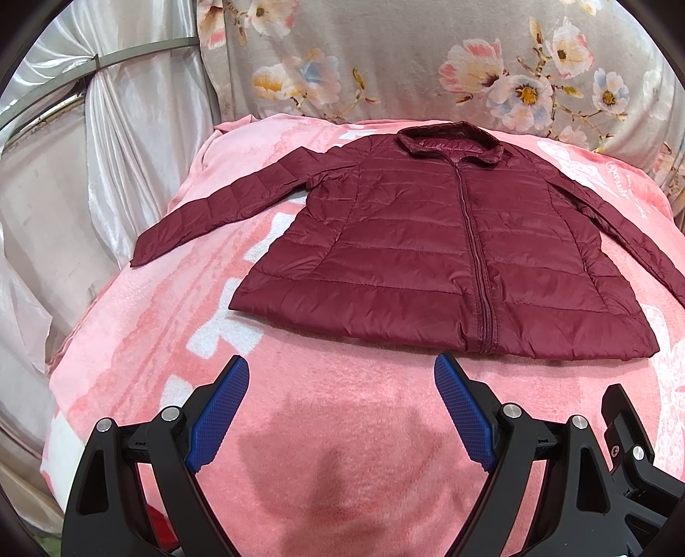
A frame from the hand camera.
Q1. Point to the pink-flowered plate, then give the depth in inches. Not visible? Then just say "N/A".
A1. N/A

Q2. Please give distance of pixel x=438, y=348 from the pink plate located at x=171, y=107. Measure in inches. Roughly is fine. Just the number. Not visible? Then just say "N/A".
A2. N/A

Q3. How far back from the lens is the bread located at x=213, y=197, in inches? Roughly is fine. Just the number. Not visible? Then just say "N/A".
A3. N/A

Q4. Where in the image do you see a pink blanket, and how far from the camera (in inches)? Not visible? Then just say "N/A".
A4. x=351, y=463, 7 in

